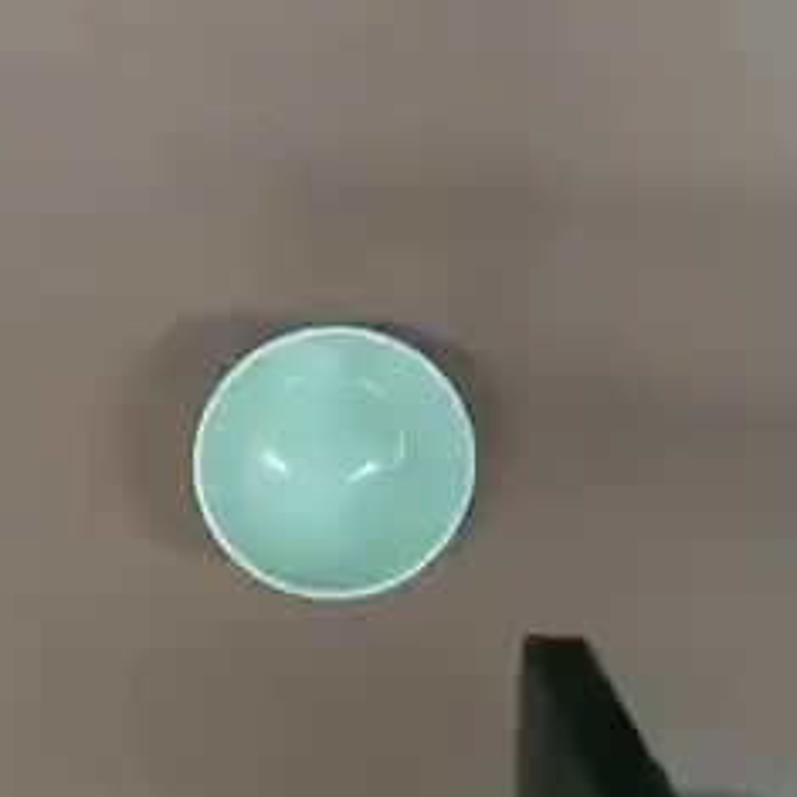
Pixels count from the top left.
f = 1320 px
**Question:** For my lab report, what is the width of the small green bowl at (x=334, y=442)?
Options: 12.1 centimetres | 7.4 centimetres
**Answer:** 12.1 centimetres

